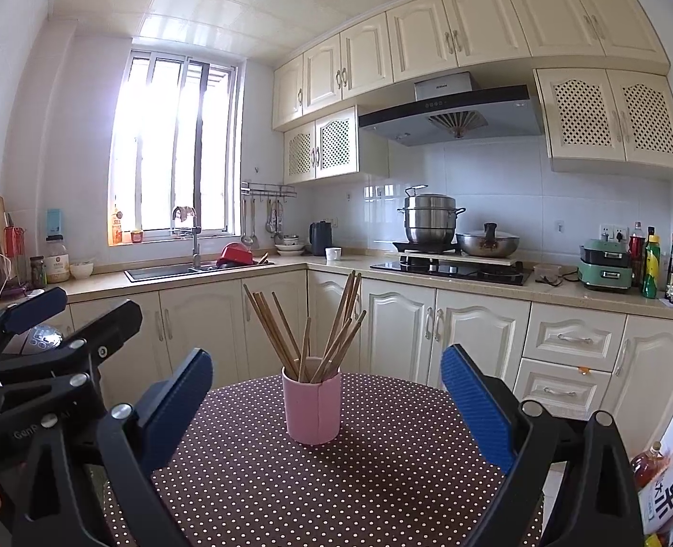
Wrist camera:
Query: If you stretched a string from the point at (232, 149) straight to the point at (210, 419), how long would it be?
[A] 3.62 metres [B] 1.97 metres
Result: B
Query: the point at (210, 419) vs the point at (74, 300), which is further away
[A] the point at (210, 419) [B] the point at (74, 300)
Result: B
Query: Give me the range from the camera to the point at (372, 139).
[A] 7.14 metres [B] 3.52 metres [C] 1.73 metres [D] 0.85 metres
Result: C
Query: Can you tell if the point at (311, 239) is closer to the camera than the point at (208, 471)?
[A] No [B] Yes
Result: A
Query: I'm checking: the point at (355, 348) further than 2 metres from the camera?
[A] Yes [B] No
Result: B
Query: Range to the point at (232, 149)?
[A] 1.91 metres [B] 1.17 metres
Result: A
